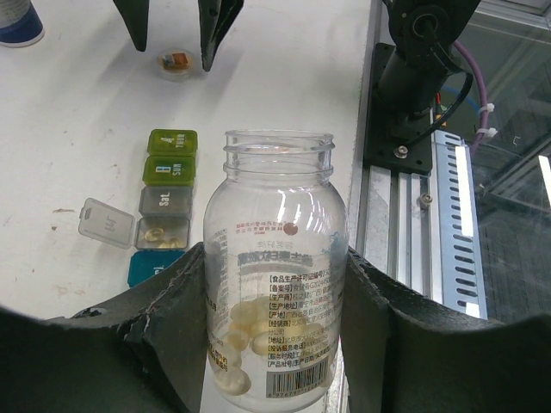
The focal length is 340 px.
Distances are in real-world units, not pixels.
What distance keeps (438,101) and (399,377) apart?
40.3 centimetres

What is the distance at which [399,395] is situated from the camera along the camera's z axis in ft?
0.229

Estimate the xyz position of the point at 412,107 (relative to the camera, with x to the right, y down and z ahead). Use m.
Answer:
(0.143, -0.107, 0.351)

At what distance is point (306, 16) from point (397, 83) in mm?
192

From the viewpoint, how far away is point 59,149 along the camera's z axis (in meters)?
0.302

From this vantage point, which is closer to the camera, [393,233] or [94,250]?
[94,250]

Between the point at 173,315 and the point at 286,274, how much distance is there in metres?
0.034

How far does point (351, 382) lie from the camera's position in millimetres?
111

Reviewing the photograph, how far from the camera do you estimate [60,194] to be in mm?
280

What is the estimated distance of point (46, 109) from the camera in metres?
0.321

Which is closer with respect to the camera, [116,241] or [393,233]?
[116,241]

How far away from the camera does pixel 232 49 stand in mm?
399

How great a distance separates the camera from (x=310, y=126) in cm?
35.3

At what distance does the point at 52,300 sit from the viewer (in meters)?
0.238

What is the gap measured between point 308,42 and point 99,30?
0.249m

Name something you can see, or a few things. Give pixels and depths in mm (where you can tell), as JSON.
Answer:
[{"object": "clear pill bottle", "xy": [277, 258]}, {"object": "containers", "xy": [164, 201], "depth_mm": 262}]

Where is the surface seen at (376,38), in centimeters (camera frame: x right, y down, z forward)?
(13.5, -22.9, 44.7)

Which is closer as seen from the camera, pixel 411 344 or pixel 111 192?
pixel 411 344
